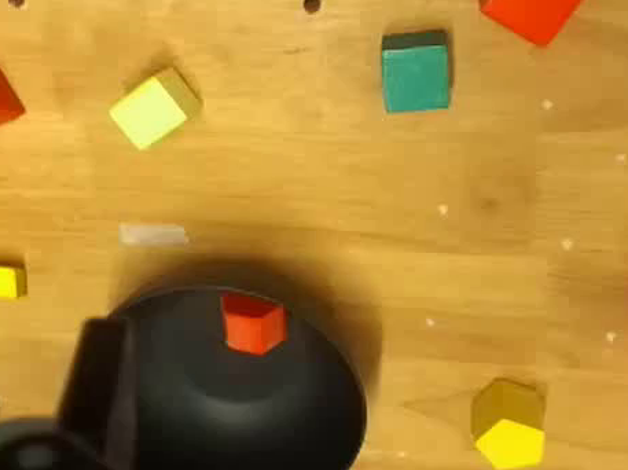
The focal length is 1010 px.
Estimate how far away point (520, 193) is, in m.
0.560
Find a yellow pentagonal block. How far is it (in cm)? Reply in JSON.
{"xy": [509, 428], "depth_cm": 59.3}
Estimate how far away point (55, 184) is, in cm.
60.4
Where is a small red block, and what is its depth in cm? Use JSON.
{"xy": [254, 327], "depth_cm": 57.8}
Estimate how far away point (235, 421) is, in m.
0.660
